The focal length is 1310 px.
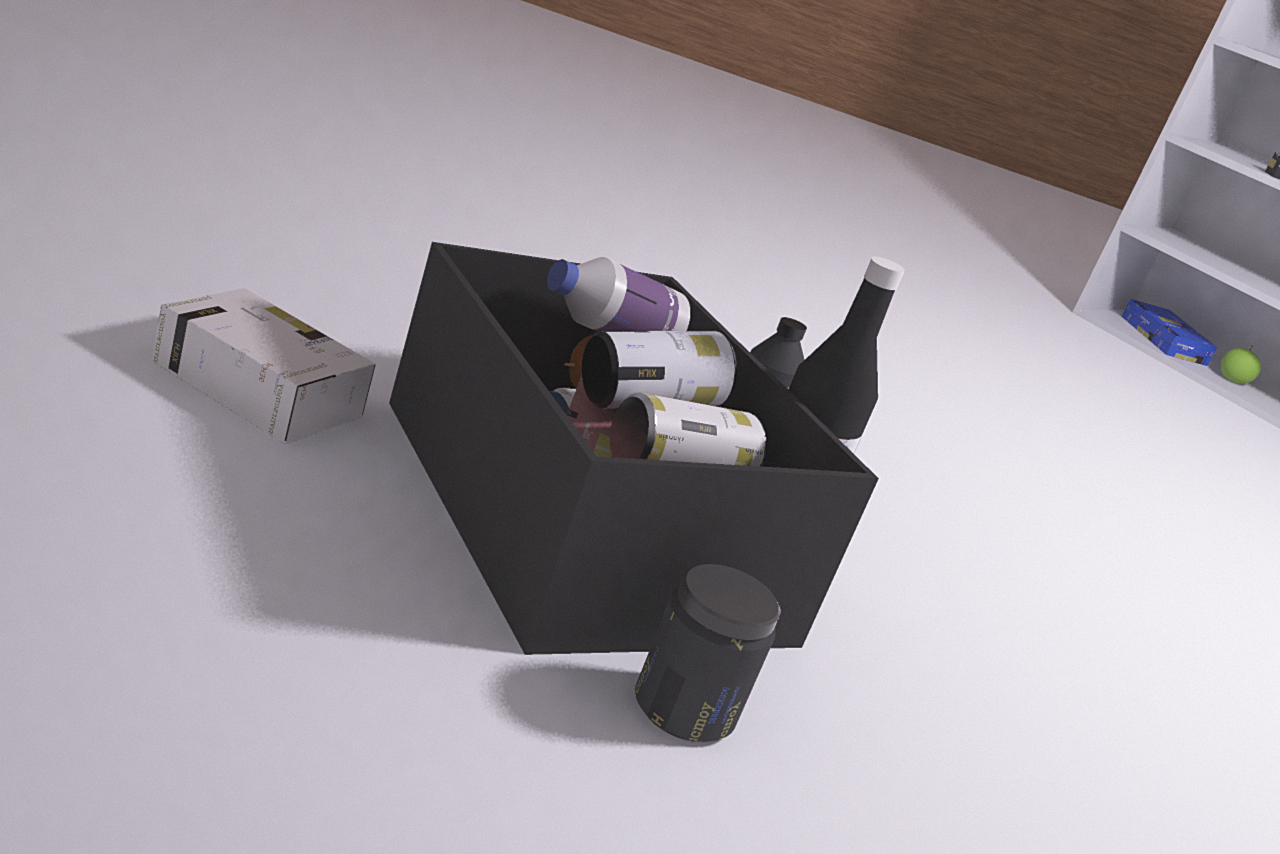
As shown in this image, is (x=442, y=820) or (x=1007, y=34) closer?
(x=442, y=820)

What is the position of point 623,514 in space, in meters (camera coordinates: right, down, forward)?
(-0.012, 0.063, 0.944)

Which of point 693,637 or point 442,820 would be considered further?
point 693,637

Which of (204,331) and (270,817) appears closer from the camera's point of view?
(270,817)

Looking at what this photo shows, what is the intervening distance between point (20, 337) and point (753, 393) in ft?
2.131

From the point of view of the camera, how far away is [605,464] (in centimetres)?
91.3

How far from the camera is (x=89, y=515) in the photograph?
95.7cm

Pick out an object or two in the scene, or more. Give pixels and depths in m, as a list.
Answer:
- bottle (617, 297): 1.191 m

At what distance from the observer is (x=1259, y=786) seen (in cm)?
114.5

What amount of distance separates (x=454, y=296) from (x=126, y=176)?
2.126ft

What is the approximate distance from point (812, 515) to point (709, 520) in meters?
0.095

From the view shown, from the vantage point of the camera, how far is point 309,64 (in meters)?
2.299

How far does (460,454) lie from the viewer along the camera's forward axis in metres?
1.104

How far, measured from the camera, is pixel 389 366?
1334mm

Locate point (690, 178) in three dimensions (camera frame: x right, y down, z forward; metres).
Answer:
(0.094, -0.464, 2.447)

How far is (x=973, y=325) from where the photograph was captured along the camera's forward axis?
2.169 meters

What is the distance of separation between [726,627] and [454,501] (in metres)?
0.309

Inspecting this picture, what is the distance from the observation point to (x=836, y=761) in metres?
0.981
